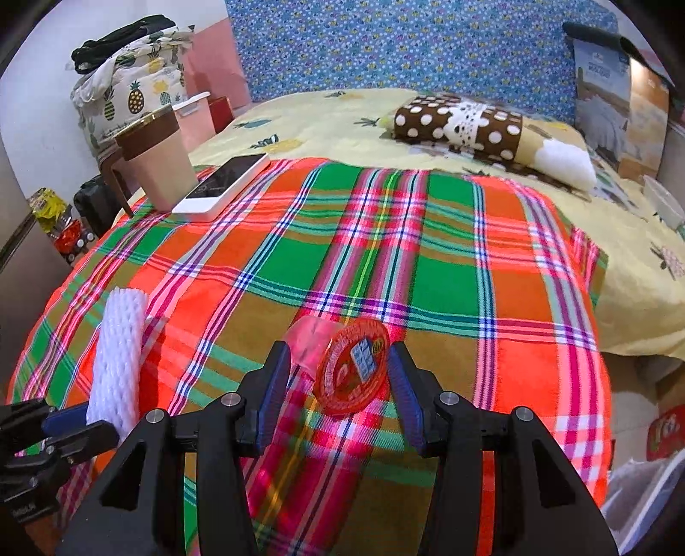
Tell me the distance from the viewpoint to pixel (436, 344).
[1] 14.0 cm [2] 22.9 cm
1
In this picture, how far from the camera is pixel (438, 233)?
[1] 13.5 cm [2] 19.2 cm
2
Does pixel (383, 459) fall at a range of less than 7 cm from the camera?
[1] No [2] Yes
1
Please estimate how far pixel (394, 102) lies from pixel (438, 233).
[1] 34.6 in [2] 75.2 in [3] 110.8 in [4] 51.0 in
1
